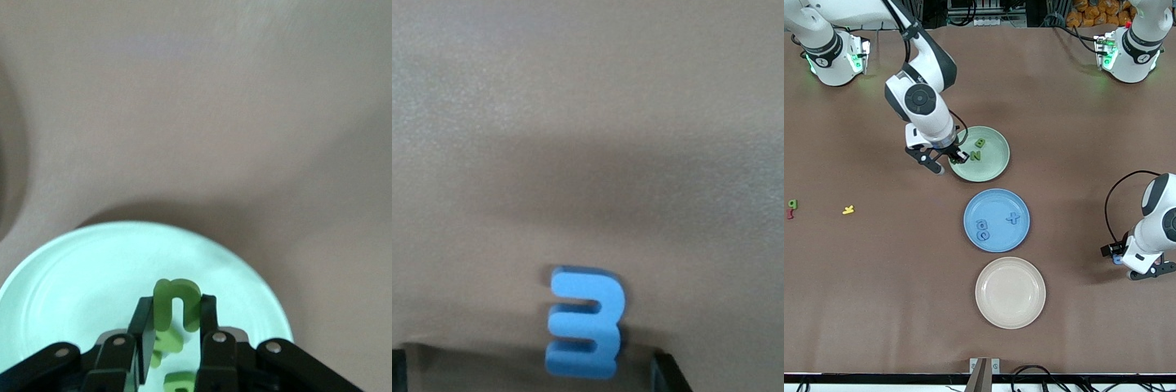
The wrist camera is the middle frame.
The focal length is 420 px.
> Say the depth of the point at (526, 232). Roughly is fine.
5 inches
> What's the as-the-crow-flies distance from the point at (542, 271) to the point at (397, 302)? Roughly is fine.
2 inches
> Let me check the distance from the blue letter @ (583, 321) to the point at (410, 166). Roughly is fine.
3 inches
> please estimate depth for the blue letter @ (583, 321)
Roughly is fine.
5 inches
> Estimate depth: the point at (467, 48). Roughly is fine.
5 inches
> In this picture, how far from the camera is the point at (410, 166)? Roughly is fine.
5 inches
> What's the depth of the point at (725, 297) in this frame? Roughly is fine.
6 inches
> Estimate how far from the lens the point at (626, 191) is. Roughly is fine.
5 inches
